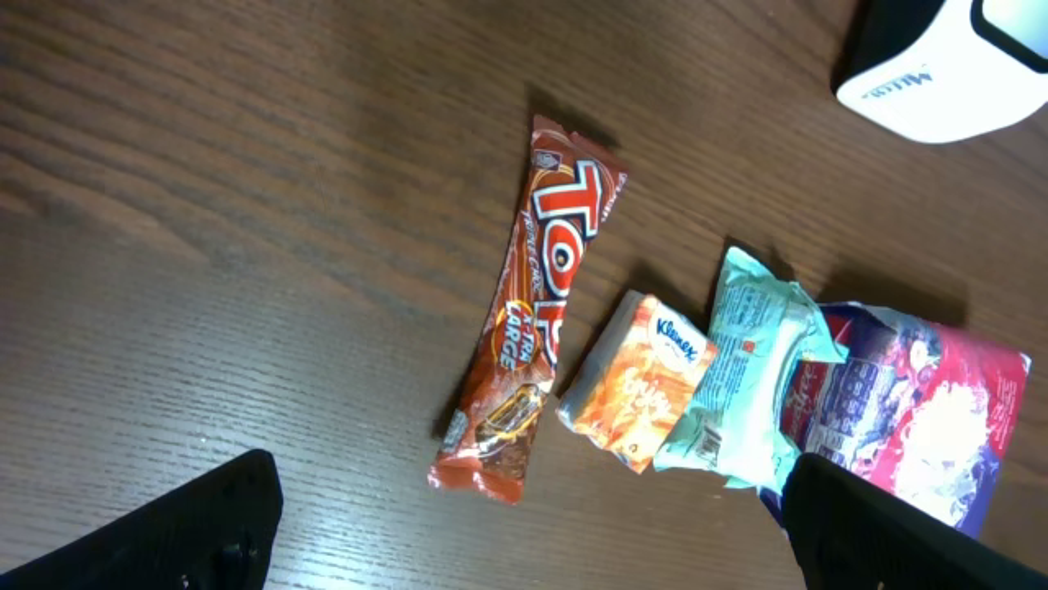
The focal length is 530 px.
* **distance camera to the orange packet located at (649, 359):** 246 mm
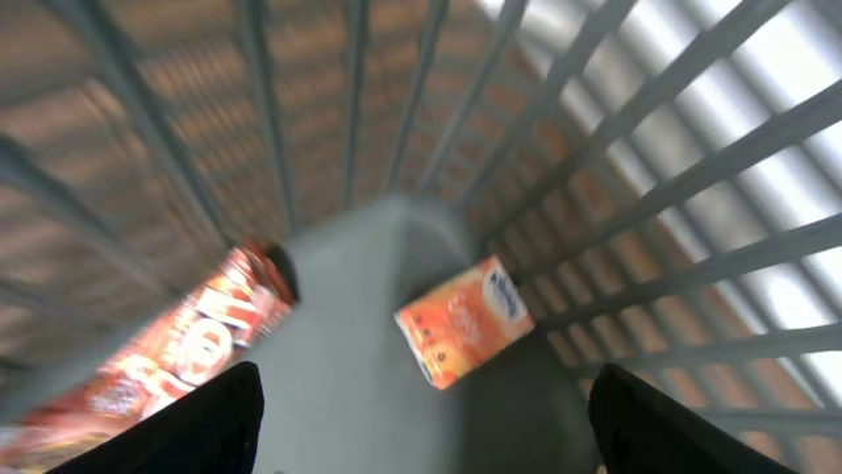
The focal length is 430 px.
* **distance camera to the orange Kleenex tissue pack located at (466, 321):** 252 mm
